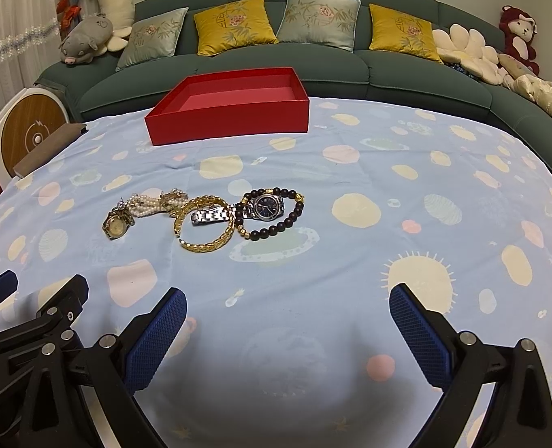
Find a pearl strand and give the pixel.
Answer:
(143, 205)

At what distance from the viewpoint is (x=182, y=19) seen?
101.7 cm

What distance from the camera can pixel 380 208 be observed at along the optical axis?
22.8cm

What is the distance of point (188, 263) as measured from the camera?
0.194 m

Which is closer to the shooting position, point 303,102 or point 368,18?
point 303,102

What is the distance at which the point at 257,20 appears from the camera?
0.991 meters

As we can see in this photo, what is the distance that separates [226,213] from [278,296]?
3.74 inches

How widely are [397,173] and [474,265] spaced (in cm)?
14.4

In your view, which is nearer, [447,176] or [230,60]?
[447,176]

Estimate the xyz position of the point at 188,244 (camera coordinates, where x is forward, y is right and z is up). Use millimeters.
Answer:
(200, -74, -17)

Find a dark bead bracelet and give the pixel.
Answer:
[286,217]

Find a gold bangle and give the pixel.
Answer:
[204,229]

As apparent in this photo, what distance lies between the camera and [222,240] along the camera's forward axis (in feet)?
0.670

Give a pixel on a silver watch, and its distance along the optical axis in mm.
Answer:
(267,207), 225 mm

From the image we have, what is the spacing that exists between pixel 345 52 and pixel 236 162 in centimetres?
99.5

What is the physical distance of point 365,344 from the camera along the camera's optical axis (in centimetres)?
14.3

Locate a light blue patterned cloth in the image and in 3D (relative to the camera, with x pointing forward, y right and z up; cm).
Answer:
[427,178], at (26.1, 18.6, 5.4)

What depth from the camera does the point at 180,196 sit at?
243mm

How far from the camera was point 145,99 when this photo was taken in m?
0.883

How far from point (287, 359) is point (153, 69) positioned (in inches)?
49.00

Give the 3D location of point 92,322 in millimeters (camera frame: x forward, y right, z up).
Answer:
(151, -151, -82)

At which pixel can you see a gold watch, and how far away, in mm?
(116, 227), 214 mm

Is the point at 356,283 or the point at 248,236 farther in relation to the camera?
the point at 248,236
